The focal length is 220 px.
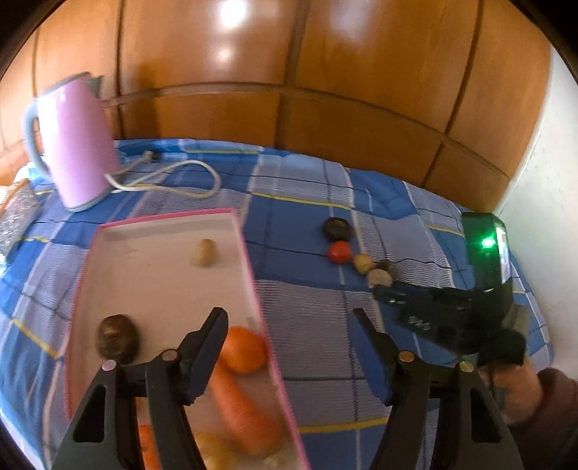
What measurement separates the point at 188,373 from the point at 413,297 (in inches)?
7.50

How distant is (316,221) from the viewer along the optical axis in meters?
0.328

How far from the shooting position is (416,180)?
48.7cm

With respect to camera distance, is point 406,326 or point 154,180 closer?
point 406,326

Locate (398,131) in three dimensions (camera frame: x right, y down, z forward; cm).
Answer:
(25.0, -26.9, 39.9)

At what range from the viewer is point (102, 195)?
28.5 centimetres

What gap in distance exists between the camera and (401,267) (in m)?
0.289

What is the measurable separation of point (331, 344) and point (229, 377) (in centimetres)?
10.3

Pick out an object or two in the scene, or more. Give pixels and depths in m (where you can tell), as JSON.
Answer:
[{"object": "dark round fruit", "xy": [117, 338], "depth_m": 0.137}, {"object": "pink kettle", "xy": [72, 144]}, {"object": "white cord", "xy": [173, 177]}, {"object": "pink-rimmed tray", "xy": [252, 289], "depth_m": 0.195}, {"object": "carrot", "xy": [238, 404], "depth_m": 0.130}, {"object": "white wall", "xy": [548, 181]}]

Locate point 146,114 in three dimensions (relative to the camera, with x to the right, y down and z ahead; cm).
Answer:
(-30.8, -30.3, 34.5)

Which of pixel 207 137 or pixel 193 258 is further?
pixel 207 137

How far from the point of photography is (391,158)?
0.448 m

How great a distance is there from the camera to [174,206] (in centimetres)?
30.1

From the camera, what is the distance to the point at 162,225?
0.246 m

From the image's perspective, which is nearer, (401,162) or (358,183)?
(358,183)

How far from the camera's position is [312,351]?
0.194 meters

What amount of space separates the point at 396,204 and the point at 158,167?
48.1 cm

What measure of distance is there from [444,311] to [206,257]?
236 millimetres
